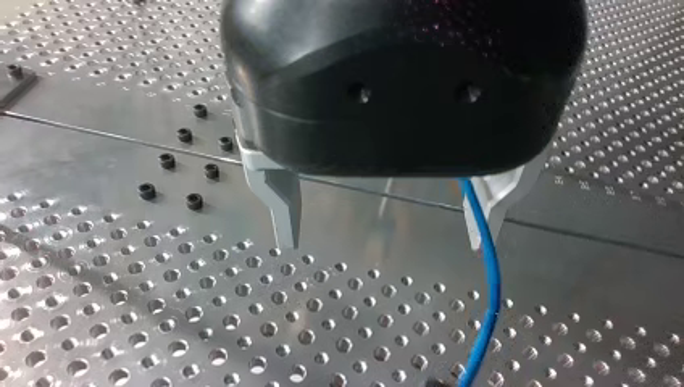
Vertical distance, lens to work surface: 23 cm
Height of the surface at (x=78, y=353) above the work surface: 0 cm
